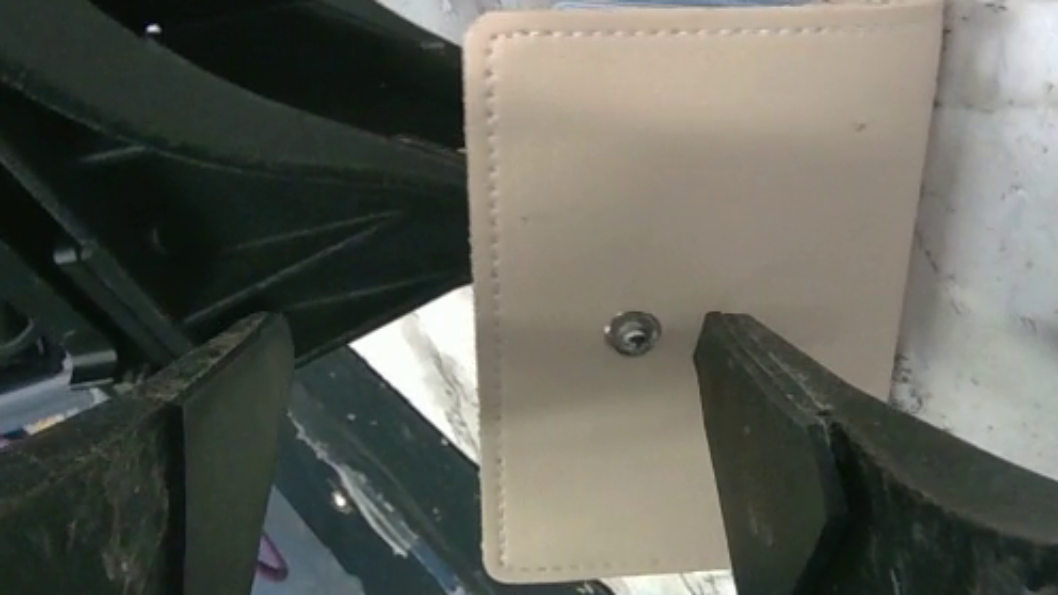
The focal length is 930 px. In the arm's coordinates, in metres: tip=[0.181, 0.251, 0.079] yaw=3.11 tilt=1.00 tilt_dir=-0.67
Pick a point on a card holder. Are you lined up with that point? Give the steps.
Card holder: pixel (700, 135)
Going straight down, the gripper lands at: (529, 317)
Offset right in the image ≈ 0.015 m
Offset up in the image ≈ 0.030 m
Image right, in the arm's axes = (cos(yaw), sin(yaw)) = (cos(3.11), sin(3.11)) = (-1.000, 0.032)
Image up, in the arm's axes = (-sin(yaw), cos(yaw)) = (-0.032, -1.000)
Move = offset right × image right + offset up × image up = 0.015 × (-1.000, 0.032) + 0.030 × (-0.032, -1.000) = (-0.016, -0.030) m
Goal = tip + move = (0.181, 0.251) + (-0.016, -0.030) = (0.165, 0.221) m
Distance to move = √((-0.016)² + (-0.030)²) = 0.034 m
Lined up (within 0.02 m)? 0.034 ≥ 0.02, so no
